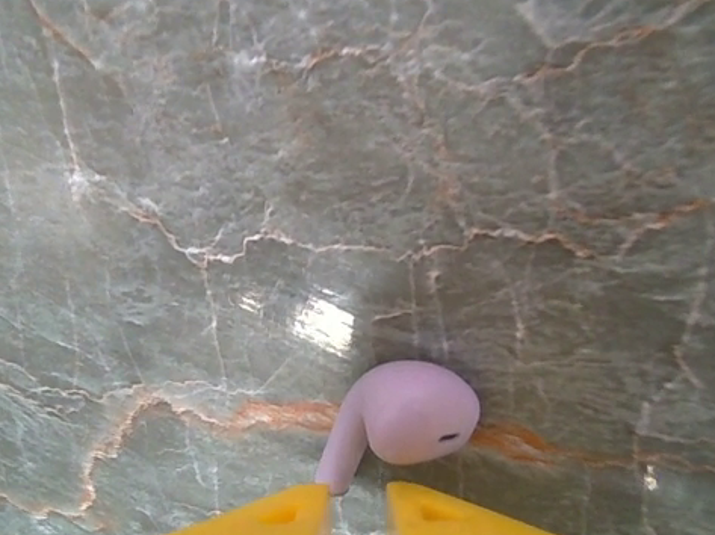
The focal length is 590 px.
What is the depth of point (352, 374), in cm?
9.4
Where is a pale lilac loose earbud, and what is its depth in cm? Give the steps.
Position in the image: (414, 410)
Opposite edges: (371, 370), (406, 464)
Size in pixels = √((406 − 371)² + (464 − 370)²) = 100 px
Physical size ≈ 1.4 cm
Distance from the camera = focal length × physical size ÷ size in pixels = 590 × 1.4 ÷ 100 = 8.3 cm
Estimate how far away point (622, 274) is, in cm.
7.5
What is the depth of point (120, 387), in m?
0.11
